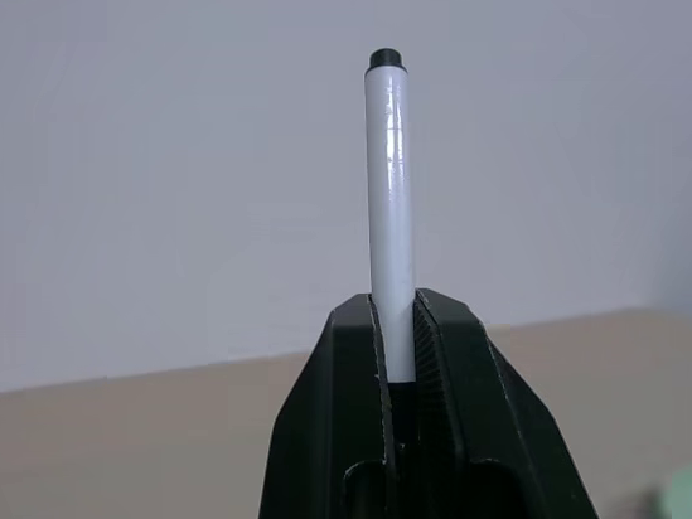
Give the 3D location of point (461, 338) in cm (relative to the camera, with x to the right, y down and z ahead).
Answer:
(1.7, 1.1, 7.2)

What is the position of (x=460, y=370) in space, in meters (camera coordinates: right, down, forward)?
(0.015, 0.015, 0.066)

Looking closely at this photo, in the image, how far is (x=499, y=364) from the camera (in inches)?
2.72

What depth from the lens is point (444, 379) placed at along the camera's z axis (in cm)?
6.6

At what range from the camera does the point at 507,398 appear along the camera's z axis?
2.50 inches

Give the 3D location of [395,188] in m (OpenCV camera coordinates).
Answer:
(0.009, -0.014, 0.096)

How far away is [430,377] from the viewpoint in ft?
0.23

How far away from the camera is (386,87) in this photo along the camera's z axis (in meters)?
0.10

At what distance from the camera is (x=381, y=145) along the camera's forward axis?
3.86 inches

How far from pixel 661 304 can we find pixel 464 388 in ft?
3.23

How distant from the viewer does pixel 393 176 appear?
9.6 centimetres

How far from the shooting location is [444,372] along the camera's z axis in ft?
0.22

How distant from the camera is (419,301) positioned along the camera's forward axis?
88mm

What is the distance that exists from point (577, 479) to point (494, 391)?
0.045 feet
